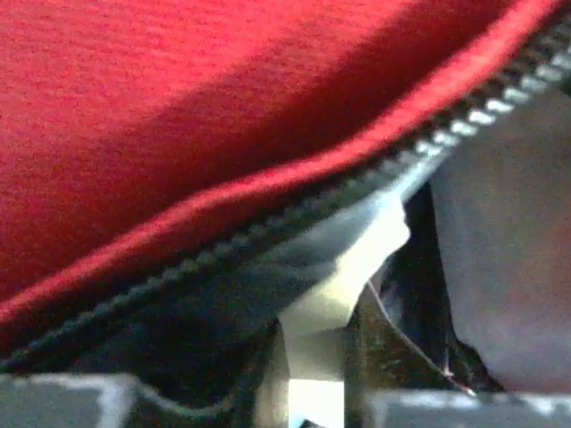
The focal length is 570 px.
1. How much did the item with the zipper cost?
Can't tell from a photo.
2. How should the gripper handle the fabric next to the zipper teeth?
Pinch it gently and keep it clear of the teeth so it doesn't snag.
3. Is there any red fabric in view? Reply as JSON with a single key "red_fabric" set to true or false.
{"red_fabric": true}
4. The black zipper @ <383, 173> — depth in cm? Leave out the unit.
6.7
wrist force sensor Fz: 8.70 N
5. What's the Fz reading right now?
8.70 N
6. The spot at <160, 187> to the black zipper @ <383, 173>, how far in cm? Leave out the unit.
2.9
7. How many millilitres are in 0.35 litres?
0.35 litres is 350 millilitres.
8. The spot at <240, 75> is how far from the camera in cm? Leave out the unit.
6.8
